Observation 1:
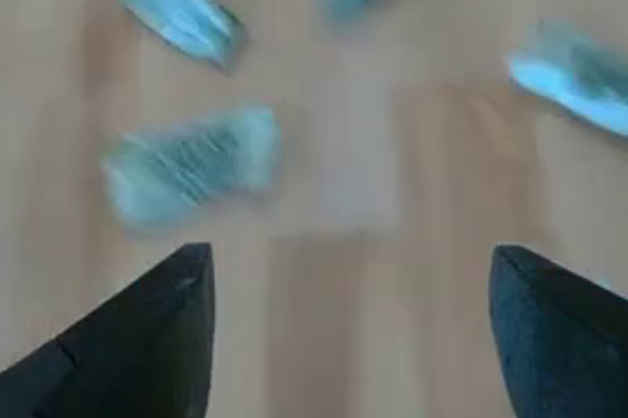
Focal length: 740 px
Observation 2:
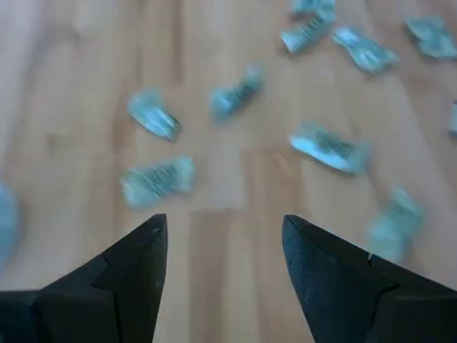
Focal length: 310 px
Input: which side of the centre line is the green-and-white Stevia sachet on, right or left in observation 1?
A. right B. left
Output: B. left
